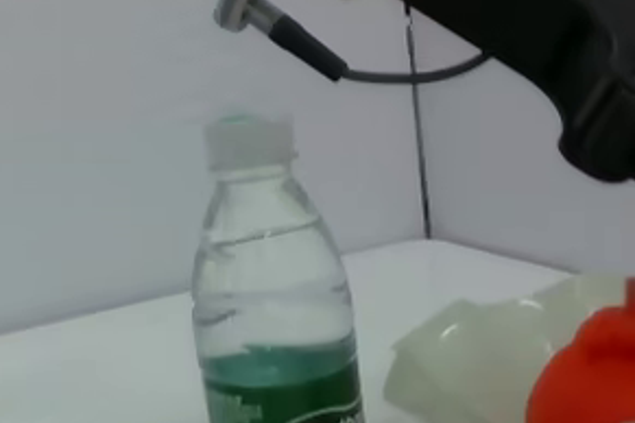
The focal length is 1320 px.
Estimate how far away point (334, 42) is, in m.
0.958
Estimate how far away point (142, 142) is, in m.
0.938
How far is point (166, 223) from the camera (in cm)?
95.9
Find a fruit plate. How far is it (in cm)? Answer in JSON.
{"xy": [468, 369], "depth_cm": 59.3}
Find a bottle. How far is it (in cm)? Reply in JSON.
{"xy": [273, 304], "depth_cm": 47.3}
